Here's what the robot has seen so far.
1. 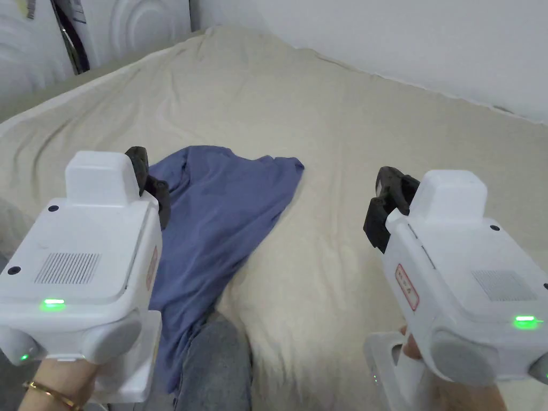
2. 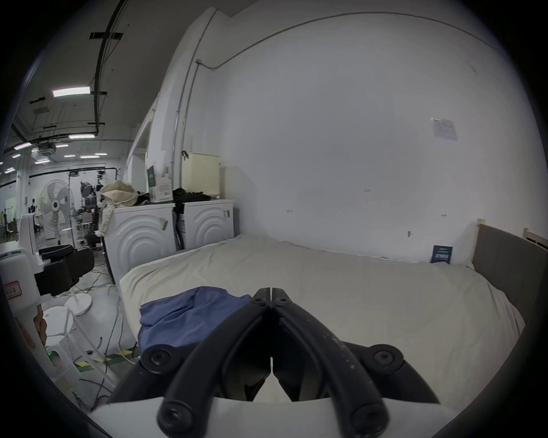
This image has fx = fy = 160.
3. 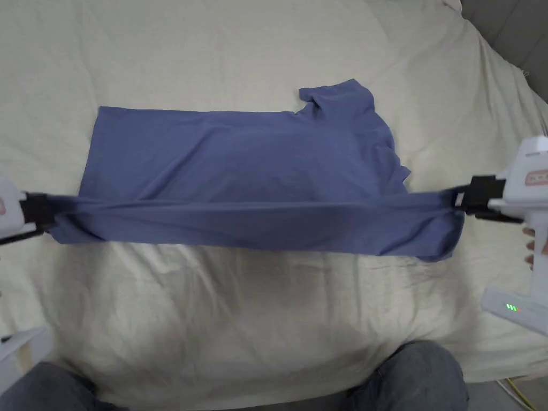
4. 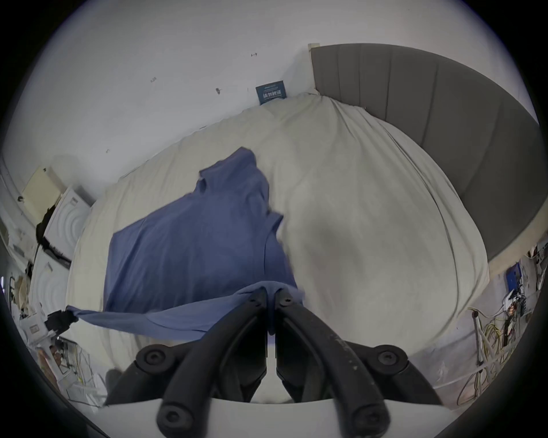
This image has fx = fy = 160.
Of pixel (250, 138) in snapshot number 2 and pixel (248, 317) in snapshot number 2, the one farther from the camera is pixel (250, 138) in snapshot number 2.
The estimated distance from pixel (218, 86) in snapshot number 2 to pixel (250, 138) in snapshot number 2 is 128.0 cm.
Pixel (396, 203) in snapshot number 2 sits 90.6 cm from the camera.
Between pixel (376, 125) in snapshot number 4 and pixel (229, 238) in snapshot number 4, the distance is 51.4 cm.
